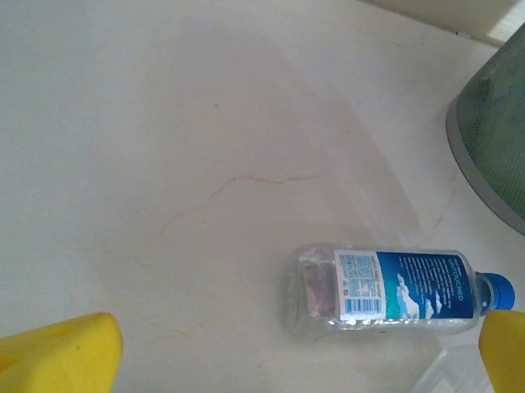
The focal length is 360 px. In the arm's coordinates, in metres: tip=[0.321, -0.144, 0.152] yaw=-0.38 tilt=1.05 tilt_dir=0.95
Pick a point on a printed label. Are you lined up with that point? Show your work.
Printed label: at (381, 284)
Spot straight below the gripper: (209, 378)
Offset right in the picture ≈ 0.085 m
Offset up in the picture ≈ 0.047 m
Picture right, in the arm's axes = (cos(yaw), sin(yaw)) = (cos(-0.38), sin(-0.38)) = (0.929, -0.371)
Picture up, in the arm's axes = (-sin(yaw), cos(yaw)) = (0.371, 0.929)
Move = offset right × picture right + offset up × picture up = 0.085 × (0.929, -0.371) + 0.047 × (0.371, 0.929) = (0.096, 0.012) m
Goal = tip + move = (0.321, -0.144) + (0.096, 0.012) = (0.417, -0.132) m
Distance to move = √(0.096² + 0.012²) = 0.097 m
Lined up (within 0.02 m)? 0.097 ≥ 0.02, so no
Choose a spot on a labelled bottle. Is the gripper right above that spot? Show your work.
Labelled bottle: at (343, 288)
Spot straight below the gripper: (209, 378)
Offset right in the picture ≈ 0.061 m
Offset up in the picture ≈ 0.044 m
Picture right, in the arm's axes = (cos(yaw), sin(yaw)) = (cos(-0.38), sin(-0.38)) = (0.929, -0.371)
Picture up, in the arm's axes = (-sin(yaw), cos(yaw)) = (0.371, 0.929)
Move = offset right × picture right + offset up × picture up = 0.061 × (0.929, -0.371) + 0.044 × (0.371, 0.929) = (0.073, 0.018) m
Goal = tip + move = (0.321, -0.144) + (0.073, 0.018) = (0.394, -0.126) m
Distance to move = √(0.073² + 0.018²) = 0.075 m
Lined up (within 0.02 m)? 0.075 ≥ 0.02, so no
